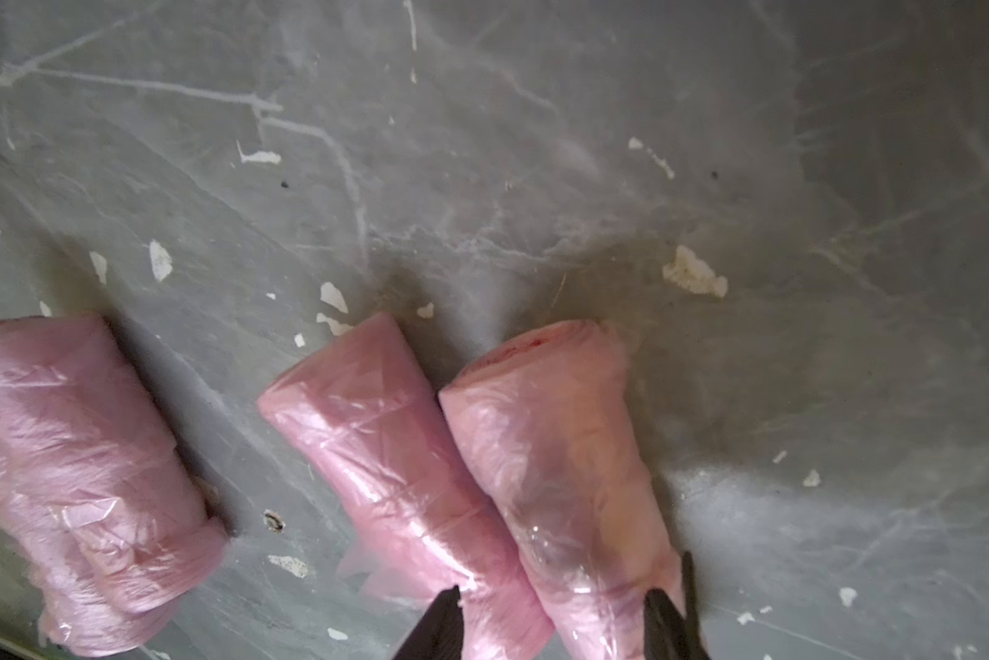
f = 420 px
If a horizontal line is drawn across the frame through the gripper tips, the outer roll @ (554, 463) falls above it.
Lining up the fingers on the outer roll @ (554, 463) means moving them 2 millimetres to the right and 30 millimetres up.
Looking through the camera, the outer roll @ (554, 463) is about 93 millimetres away.
